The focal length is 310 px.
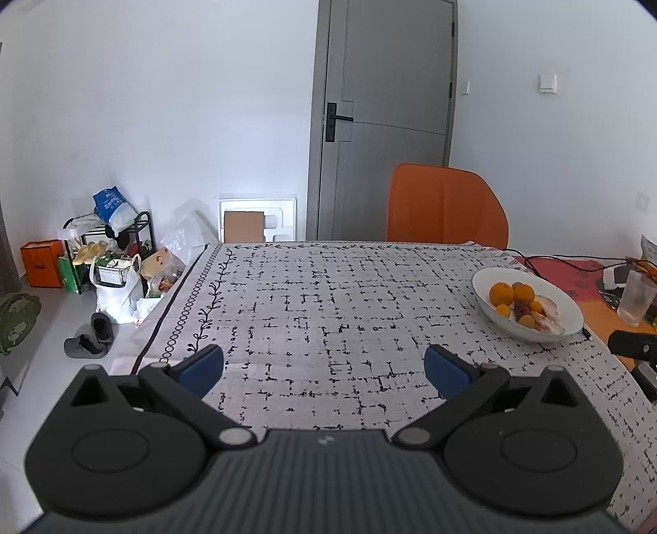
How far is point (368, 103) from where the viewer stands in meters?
1.567

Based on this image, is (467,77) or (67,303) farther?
(67,303)

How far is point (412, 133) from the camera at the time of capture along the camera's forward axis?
1.671 m

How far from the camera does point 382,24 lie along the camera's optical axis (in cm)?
133.4

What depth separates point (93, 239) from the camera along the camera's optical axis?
5.236ft

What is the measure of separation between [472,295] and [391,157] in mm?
1468

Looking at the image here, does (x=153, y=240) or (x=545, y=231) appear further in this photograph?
(x=153, y=240)

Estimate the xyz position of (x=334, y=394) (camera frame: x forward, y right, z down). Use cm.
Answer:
(28.5, 0.9, 11.9)

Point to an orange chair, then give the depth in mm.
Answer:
(445, 205), 934 mm

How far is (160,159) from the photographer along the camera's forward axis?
1561 mm

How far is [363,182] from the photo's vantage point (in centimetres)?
178.0

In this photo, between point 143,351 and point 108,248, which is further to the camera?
point 108,248

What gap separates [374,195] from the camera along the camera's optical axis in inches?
71.65

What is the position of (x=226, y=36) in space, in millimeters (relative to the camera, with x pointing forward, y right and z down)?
(1278, -568, -1354)

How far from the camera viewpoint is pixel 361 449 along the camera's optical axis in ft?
0.181

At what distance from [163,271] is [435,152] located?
5.902 ft

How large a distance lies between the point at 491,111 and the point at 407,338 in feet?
4.902

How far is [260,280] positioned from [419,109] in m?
1.661
